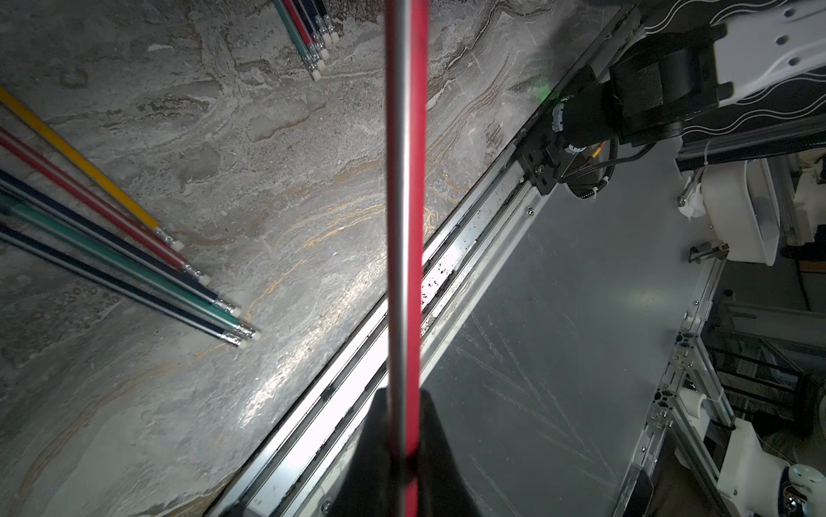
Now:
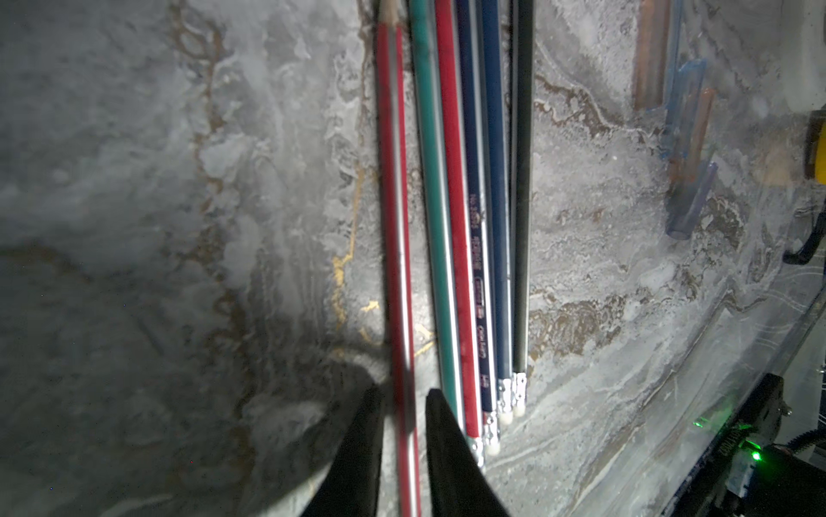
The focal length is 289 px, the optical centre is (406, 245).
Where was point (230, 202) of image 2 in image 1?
out of view
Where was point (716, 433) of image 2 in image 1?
[539, 103]
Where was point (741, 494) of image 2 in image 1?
[560, 129]
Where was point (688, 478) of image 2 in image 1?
[522, 130]
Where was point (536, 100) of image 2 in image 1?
out of view
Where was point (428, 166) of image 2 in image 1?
out of view
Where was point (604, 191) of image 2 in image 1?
out of view
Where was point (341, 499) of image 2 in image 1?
on the gripper
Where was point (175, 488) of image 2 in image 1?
[175, 45]
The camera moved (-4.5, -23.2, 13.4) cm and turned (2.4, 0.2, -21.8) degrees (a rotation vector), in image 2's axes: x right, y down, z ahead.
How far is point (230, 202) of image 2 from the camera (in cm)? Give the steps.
In image 1: out of view, so can't triangulate
Estimated depth ~ 7.2 cm
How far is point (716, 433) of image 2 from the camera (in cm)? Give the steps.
In image 1: (539, 103)
Lens distortion: small, but non-square pixels can throw off triangulation
Estimated depth ~ 24.7 cm
